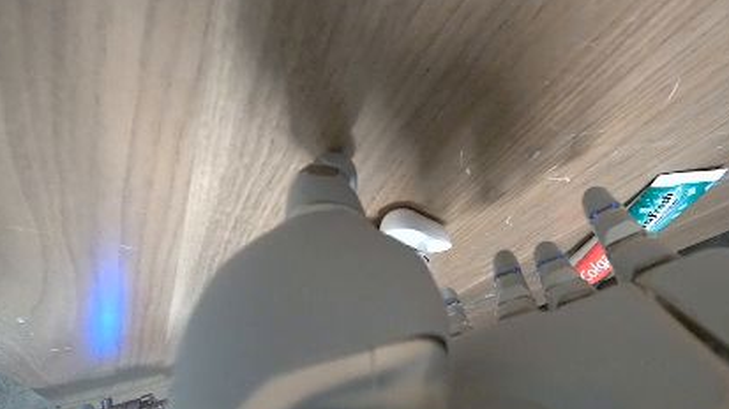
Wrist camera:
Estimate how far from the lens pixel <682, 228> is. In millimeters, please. Roughly 347 millimeters.
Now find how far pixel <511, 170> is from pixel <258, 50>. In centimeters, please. Roughly 12.4 centimeters in a straight line.
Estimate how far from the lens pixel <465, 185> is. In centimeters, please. It's about 18.8 centimeters away.
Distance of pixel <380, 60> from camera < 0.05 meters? nope
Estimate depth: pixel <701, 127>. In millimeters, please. It's about 175 millimeters away.
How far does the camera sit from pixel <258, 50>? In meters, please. About 0.106 meters.
